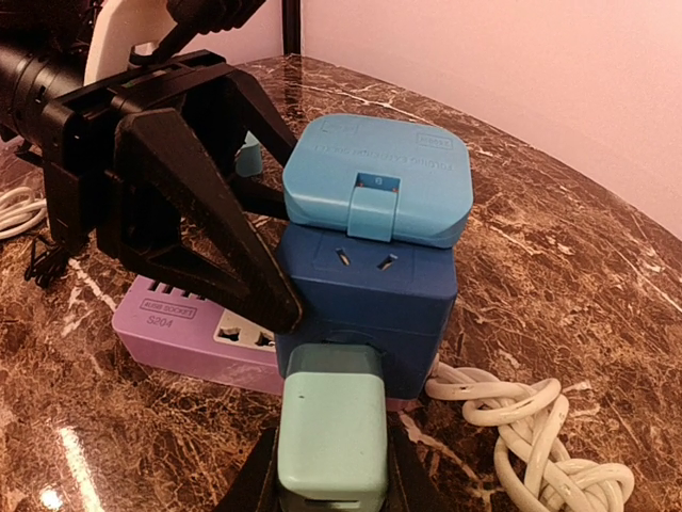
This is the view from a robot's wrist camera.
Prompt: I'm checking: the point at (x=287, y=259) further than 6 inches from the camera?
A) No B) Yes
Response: A

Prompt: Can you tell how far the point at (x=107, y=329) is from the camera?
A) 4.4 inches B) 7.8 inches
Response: B

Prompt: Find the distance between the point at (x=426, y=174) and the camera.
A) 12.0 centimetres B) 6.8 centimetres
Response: A

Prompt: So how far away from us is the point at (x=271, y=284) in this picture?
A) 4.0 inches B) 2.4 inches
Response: A

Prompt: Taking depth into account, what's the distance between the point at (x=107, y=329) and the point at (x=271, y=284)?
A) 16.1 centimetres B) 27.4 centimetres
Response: A

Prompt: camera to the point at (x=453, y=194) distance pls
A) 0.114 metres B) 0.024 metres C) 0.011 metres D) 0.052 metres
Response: A

